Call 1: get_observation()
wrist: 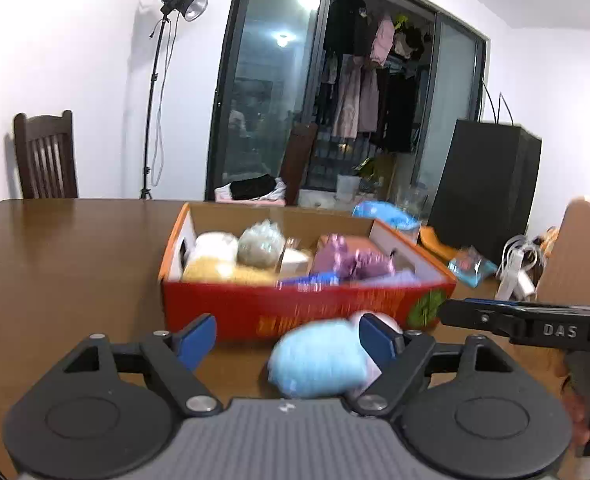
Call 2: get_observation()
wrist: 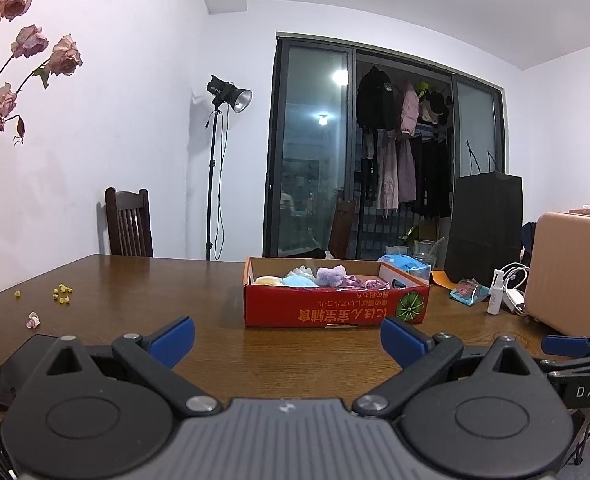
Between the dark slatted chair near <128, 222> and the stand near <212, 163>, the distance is 3.0 ft.
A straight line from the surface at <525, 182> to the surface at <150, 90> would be 10.8 ft long.
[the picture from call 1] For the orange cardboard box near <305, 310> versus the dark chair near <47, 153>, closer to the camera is the orange cardboard box.
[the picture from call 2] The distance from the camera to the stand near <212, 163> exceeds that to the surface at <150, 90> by 2.2 ft.
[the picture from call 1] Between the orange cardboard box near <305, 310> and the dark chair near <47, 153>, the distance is 3.2 ft.
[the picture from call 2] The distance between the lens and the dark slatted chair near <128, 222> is 3.5 ft.
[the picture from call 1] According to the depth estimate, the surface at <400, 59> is 9.0 ft from the camera.
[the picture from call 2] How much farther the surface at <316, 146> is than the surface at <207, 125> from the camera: 1.4 ft.
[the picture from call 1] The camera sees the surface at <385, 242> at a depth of 1.5 ft.
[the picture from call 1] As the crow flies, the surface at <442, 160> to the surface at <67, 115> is 8.8 ft.
